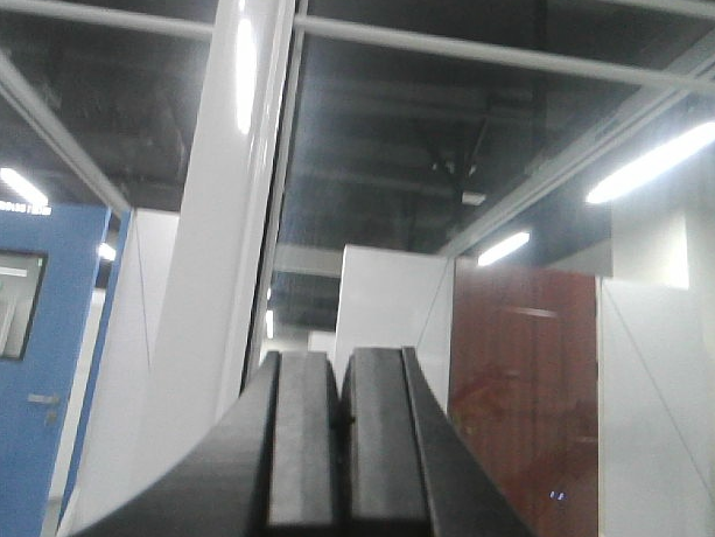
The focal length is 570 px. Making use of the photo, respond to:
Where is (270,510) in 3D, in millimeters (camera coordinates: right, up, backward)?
(-11, -31, -75)

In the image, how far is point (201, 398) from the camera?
17.74 inches

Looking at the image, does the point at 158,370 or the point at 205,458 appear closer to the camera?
the point at 205,458

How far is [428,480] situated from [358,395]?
0.071 feet

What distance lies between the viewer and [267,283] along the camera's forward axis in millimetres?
533

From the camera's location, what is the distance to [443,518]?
0.234ft

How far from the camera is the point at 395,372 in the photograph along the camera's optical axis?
0.10 meters

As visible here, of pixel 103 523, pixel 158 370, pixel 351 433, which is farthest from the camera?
pixel 158 370

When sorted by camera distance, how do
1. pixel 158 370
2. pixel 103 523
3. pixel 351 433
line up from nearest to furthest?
pixel 103 523, pixel 351 433, pixel 158 370

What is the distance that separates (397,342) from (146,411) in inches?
9.26

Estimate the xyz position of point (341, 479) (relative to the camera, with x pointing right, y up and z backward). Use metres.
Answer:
(-0.002, -0.029, -0.080)

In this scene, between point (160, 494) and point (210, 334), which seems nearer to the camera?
point (160, 494)

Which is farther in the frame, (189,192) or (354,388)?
(189,192)

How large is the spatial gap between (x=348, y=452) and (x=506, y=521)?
24 millimetres

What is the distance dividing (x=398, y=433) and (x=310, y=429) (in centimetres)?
1.3

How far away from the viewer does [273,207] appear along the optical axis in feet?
1.73

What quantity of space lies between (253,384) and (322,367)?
0.041ft

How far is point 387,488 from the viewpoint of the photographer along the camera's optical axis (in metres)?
0.08

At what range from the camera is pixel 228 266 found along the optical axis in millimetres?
476

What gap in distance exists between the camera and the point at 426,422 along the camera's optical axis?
0.301ft

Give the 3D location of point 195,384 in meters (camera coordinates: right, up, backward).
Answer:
(-0.127, -0.091, -0.452)

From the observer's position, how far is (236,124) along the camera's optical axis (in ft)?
1.66
